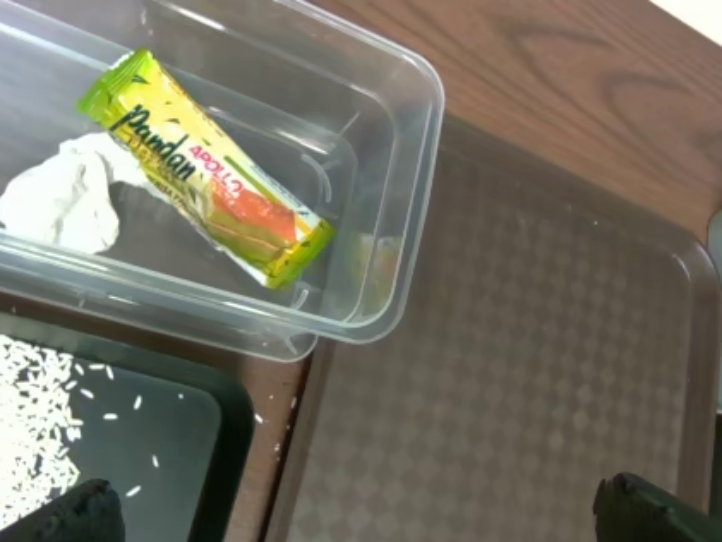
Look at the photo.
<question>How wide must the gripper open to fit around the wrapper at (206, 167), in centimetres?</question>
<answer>It's about 4.5 cm across.</answer>
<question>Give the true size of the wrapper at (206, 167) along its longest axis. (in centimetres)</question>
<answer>13.5 cm, roughly.</answer>
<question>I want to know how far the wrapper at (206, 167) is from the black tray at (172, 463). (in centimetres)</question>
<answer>Best guess: 15.3 cm.</answer>
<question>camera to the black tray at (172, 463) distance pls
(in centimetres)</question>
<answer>Close to 28.2 cm.</answer>
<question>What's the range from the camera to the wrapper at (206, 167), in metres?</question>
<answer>About 0.288 m.</answer>
